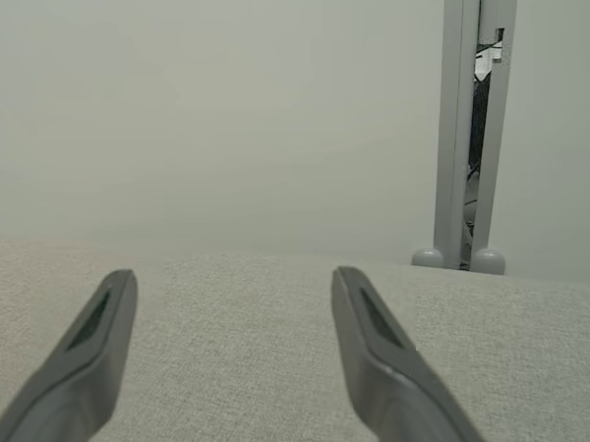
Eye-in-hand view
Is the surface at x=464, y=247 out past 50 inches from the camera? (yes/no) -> no
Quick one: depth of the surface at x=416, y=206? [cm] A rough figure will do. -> Its depth is about 64 centimetres.
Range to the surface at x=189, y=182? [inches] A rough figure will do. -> Close to 28 inches.
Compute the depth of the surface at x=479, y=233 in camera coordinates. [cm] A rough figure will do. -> The surface at x=479, y=233 sits about 64 centimetres away.
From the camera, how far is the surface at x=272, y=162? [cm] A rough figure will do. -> It's 67 centimetres away.
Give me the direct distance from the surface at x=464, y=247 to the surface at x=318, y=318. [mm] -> Somewhere around 415 millimetres.
